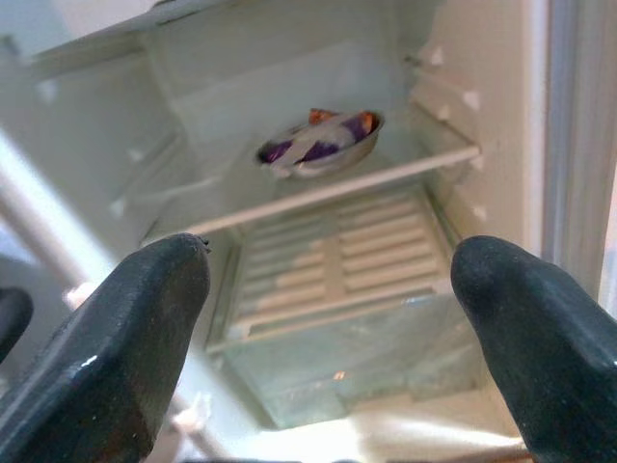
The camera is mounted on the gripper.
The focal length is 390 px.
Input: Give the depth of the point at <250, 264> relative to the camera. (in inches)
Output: 25.2 inches
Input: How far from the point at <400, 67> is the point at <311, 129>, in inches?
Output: 7.8 inches
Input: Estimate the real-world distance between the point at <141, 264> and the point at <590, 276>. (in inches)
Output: 12.7 inches
